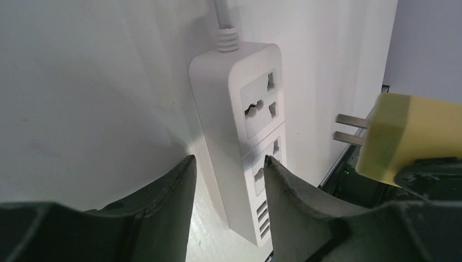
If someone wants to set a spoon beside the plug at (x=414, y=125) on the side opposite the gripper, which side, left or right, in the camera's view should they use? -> Right.
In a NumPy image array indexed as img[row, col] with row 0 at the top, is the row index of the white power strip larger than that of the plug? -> No.
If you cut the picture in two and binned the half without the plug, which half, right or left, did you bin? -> Left.
